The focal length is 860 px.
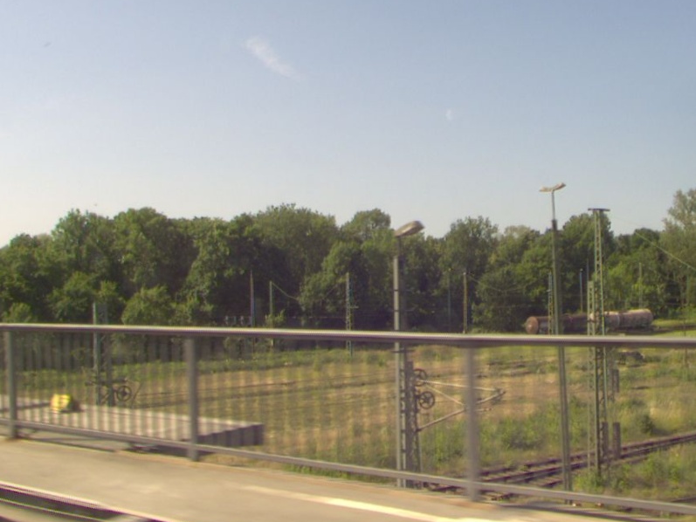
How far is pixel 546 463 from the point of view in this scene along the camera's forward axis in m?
45.3

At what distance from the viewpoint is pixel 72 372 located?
7321 millimetres

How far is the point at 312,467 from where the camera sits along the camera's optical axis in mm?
43158

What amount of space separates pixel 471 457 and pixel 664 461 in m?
10.3

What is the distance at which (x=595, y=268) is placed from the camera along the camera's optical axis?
197 feet

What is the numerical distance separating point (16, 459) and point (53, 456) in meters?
0.28

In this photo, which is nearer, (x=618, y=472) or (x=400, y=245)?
(x=400, y=245)

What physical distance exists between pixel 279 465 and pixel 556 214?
22190 millimetres

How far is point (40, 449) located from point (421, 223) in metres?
11.1

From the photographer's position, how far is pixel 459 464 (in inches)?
1756

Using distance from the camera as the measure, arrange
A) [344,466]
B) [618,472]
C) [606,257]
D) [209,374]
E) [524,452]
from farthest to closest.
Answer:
[606,257], [524,452], [344,466], [618,472], [209,374]

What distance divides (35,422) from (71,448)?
2.13 feet

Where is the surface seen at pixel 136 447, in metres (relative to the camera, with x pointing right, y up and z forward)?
(-1.72, -1.46, 7.03)

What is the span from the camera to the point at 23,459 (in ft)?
22.1

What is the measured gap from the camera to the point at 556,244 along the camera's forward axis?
2947cm

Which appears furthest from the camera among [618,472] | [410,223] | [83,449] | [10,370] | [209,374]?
[618,472]

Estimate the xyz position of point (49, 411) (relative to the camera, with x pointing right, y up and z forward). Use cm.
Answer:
(-318, -155, 926)

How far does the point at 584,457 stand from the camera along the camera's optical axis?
1829 inches

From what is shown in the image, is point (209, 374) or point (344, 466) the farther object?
point (344, 466)

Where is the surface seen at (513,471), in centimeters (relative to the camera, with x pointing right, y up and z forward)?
(864, -1049, 4373)

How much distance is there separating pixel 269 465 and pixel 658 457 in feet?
63.7

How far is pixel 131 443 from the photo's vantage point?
24.0ft

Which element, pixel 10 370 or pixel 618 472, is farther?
pixel 618 472
